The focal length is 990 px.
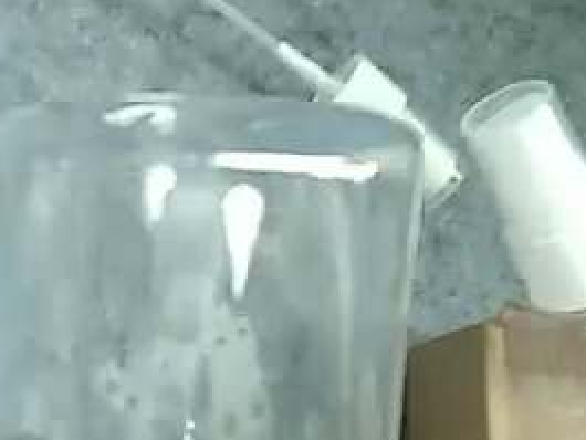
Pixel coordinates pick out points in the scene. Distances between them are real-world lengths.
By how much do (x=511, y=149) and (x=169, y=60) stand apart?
0.10 metres

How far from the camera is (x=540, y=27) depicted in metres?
0.31

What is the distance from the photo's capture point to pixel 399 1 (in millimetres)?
295

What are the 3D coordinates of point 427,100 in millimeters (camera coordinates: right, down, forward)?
(37, -33, 289)

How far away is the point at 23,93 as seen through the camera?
0.800 feet

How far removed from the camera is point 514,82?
0.30 m

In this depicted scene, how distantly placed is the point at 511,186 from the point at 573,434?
104 millimetres

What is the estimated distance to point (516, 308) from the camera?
0.750 feet

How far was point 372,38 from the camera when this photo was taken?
288 millimetres

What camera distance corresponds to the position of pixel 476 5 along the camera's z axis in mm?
305

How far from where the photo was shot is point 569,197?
191 mm

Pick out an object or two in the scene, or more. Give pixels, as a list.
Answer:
- clear bottle [191,323]

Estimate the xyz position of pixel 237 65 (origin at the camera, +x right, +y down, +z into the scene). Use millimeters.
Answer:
(-15, -41, 269)

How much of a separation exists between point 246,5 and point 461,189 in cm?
7.7
